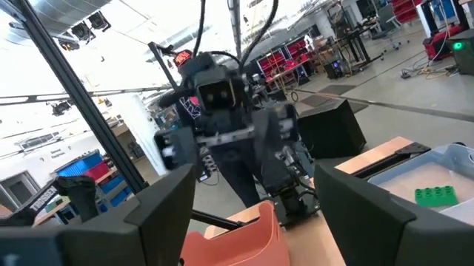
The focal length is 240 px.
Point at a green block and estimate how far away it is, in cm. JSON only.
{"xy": [437, 193], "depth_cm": 46.6}
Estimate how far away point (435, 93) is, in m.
2.70
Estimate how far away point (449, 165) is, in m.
0.53
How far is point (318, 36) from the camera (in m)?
4.97
